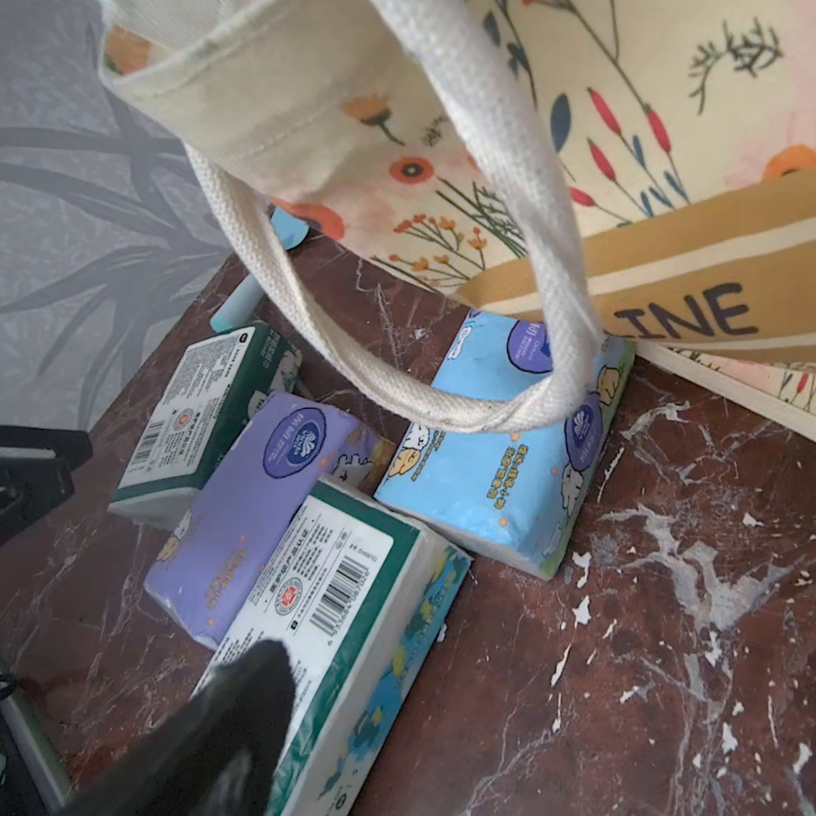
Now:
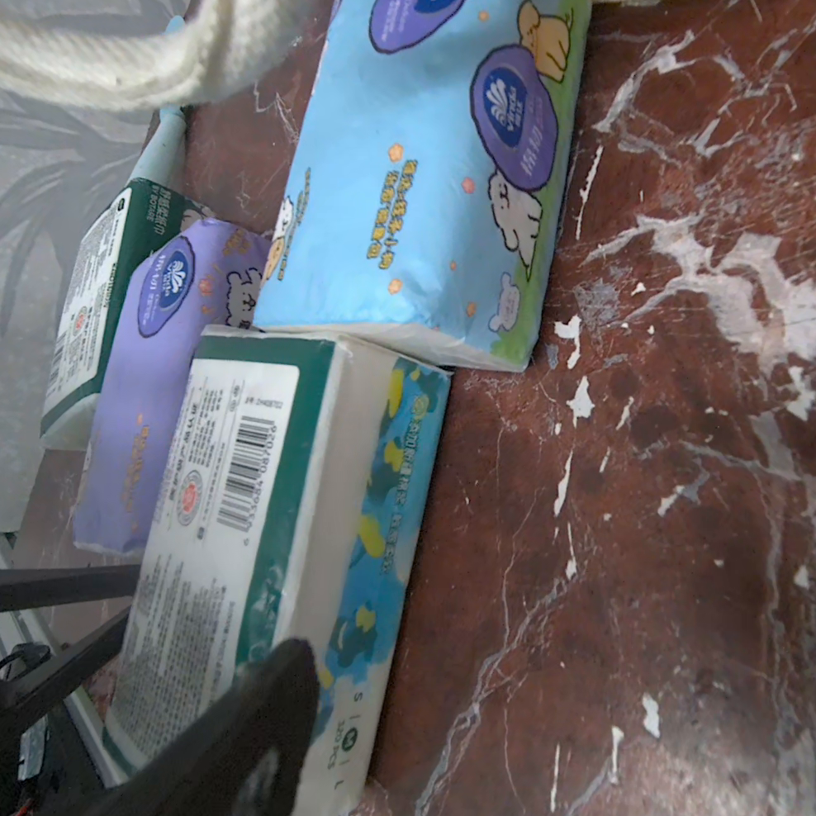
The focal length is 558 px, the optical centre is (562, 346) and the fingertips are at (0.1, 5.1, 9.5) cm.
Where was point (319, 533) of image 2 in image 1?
[374, 651]
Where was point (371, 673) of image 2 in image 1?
[366, 757]
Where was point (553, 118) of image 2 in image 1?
[601, 427]
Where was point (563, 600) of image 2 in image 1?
[547, 746]
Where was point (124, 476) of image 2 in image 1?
[223, 560]
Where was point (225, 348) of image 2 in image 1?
[339, 501]
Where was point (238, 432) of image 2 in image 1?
[339, 565]
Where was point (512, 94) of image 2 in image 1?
[586, 419]
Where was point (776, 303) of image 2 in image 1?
[709, 590]
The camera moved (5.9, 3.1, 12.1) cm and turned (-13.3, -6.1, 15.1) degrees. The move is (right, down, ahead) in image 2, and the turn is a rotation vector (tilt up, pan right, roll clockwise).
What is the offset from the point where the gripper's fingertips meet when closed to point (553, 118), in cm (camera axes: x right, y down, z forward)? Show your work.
Match in image 1: (601, 427)
Lens distortion: small, but non-square pixels can throw off triangulation
Depth by eye ≈ 18.9 cm
Right of the camera ≈ -0.3 cm
Down from the camera ≈ -7.2 cm
Offset = (right, down, depth) - fingertips = (-0.3, -7.2, 18.9) - (0.1, 5.1, 9.5) = (-0.4, -12.3, 9.4) cm
Is that point where the fingertips would close? no
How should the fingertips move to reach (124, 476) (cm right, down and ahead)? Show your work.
Match in image 1: (223, 560)
Lens distortion: small
With the camera's turn undone = (223, 560) rotated by (13.3, 6.1, -15.1) degrees = (362, 478)
Shift in x = 362 - 124 = 238 px
Pixels from centre = 362 - 562 = -200 px
Depth = (focal length · move right - pixels from centre · move ahead) / shift = (558 · 5.9 - (-200) · 12.1) / 238 = (3292.2 - (-2420)) / 238 = 5712.2 / 238 = 24.0 cm
Right of the camera ≈ -18.9 cm
Down from the camera ≈ 5.2 cm
Offset = (right, down, depth) - fingertips = (-18.9, 5.2, 24.0) - (0.1, 5.1, 9.5) = (-19.0, 0.1, 14.5) cm
Is that point where the fingertips would close? no
